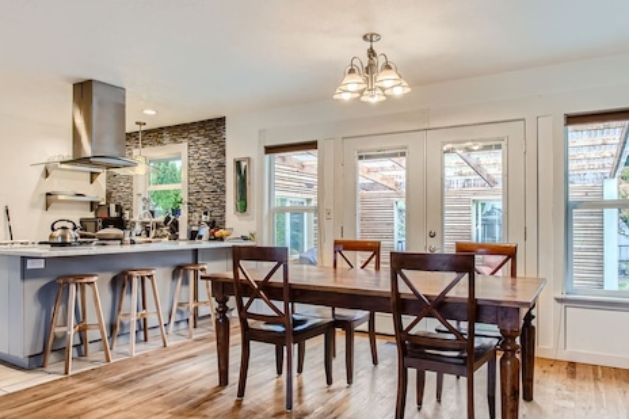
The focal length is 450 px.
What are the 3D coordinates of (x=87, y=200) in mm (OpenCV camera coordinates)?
(-3298, -136, 6882)

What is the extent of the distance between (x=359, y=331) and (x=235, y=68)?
2.81 metres

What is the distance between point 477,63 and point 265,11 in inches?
73.9

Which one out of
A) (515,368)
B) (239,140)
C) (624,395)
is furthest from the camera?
(239,140)

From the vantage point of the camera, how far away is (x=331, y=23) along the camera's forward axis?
9.98 ft

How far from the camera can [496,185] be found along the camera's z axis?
392 centimetres

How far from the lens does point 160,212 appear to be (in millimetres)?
6684

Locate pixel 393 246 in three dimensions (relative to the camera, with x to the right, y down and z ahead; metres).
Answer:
(0.82, 0.38, 4.52)

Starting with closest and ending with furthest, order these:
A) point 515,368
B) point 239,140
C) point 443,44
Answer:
point 515,368, point 443,44, point 239,140

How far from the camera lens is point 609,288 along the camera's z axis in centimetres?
340

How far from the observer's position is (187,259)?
4828 mm

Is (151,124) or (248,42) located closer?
(248,42)

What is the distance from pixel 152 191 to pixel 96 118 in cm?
228

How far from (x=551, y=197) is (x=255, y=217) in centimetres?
334

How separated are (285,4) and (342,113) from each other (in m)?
2.12

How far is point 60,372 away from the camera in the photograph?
11.4 ft

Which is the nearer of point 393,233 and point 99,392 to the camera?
point 99,392

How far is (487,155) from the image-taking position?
3.98 metres

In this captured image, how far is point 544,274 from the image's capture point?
3.64 metres

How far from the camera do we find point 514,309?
2.00 metres

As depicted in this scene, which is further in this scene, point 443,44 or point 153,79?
point 153,79

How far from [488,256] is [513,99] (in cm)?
148

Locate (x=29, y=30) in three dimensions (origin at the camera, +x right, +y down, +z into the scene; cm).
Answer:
(-197, -125, 332)
